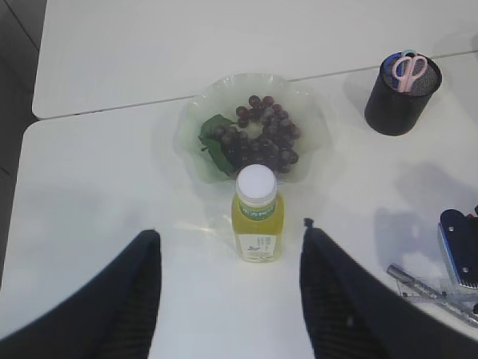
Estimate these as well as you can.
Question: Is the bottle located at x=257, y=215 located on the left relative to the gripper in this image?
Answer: no

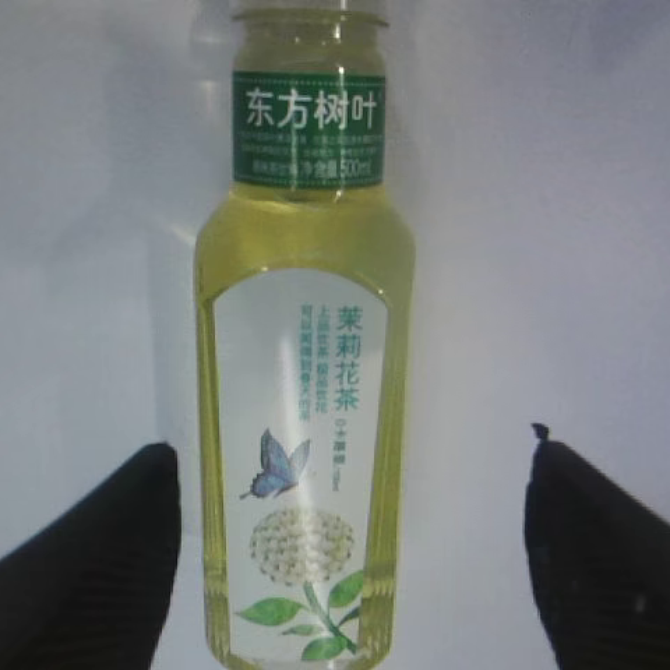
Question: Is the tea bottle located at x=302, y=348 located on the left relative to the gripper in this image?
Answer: yes

